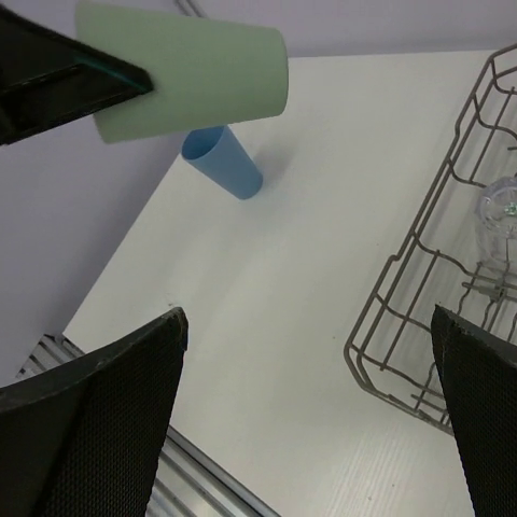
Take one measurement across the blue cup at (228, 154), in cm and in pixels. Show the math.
Real span ≈ 7.3 cm
Endpoints: (211, 179), (238, 141)
Apparent span = √((238 − 211)² + (179 − 141)²) = 47 px
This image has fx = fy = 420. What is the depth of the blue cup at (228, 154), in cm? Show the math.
Distance from the camera = focal length × real span ÷ apparent span = 420 × 7.3 ÷ 47 = 65.2 cm
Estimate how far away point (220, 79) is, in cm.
27.2
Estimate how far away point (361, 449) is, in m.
0.457
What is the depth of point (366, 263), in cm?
56.1
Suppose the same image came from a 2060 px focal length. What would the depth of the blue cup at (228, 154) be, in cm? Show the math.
Distance from the camera = focal length × real span ÷ apparent span = 2060 × 7.3 ÷ 47 = 320.0 cm
